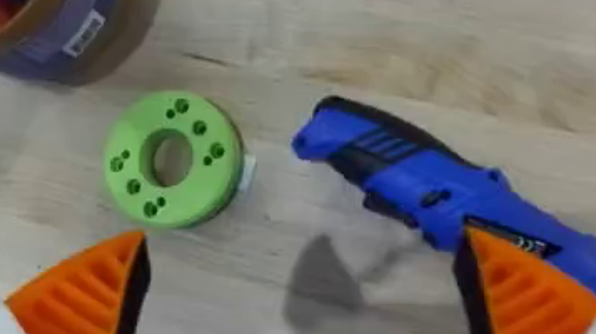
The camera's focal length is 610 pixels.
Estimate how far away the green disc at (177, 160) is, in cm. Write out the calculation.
Physical size: about 9.2 cm
Edges: (104, 160), (242, 160)
Size in the image = 242 - 104 = 138 px
Depth = focal length * physical size / size in the image = 610 * 9.2 / 138 = 40.7 cm
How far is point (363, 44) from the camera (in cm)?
38.8
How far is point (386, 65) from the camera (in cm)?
38.5
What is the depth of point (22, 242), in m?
0.429
